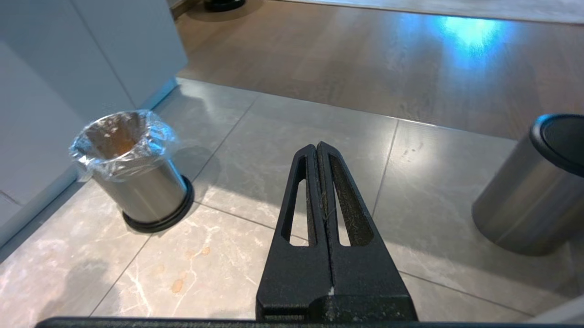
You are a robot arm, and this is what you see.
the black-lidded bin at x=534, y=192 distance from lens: 63.0 centimeters
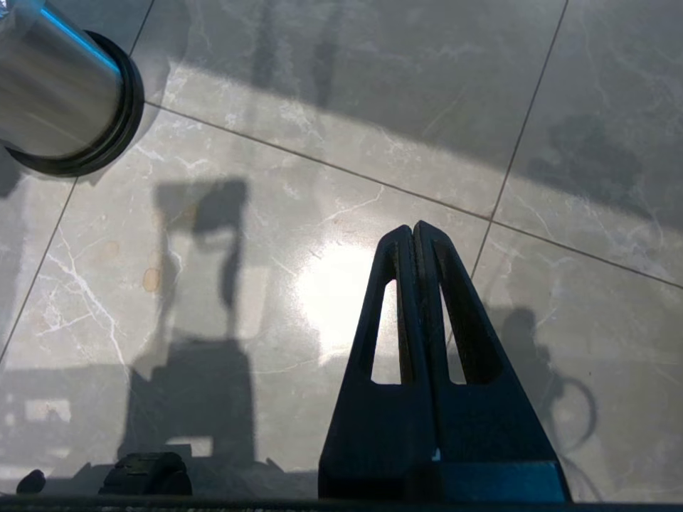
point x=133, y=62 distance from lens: 70.9 centimeters
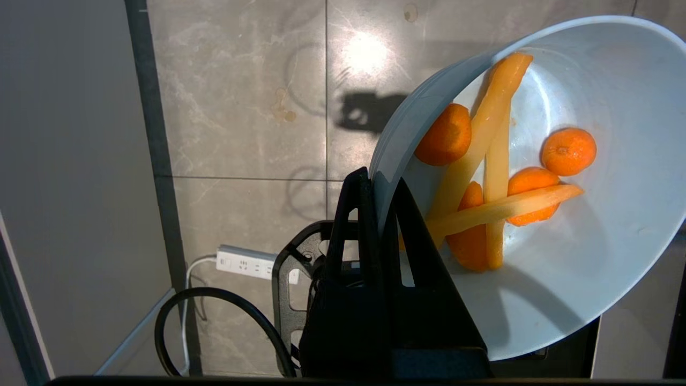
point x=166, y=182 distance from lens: 83.9 centimeters
